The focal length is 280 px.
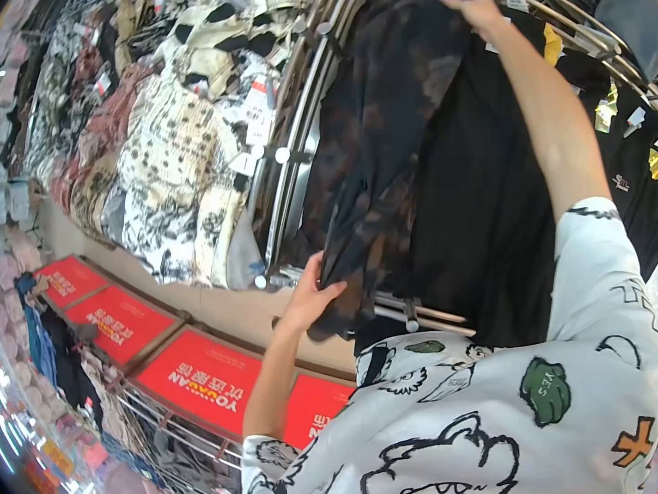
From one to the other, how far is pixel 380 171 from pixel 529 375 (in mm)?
371

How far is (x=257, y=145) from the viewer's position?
0.47 metres

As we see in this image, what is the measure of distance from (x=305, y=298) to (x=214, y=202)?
0.25 m

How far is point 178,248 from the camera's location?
50.0 cm

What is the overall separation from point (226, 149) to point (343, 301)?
13.67 inches

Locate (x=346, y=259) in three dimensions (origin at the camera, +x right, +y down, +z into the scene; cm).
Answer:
(2.9, 2.2, 49.0)

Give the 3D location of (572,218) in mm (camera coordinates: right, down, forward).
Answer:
(207, -23, 176)

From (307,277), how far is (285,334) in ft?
0.34

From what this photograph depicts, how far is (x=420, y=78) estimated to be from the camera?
1.232 ft

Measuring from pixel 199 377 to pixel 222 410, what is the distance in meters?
0.22

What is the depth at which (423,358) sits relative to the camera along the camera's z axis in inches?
18.74

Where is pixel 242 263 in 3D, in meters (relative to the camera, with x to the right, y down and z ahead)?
(-0.161, 0.030, 0.513)

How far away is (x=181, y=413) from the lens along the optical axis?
989 mm

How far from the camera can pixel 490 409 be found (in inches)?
6.98

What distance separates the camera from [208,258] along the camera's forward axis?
519 mm

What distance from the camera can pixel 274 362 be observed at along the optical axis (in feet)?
1.33

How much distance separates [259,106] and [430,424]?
517mm

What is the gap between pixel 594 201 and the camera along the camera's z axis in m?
0.16
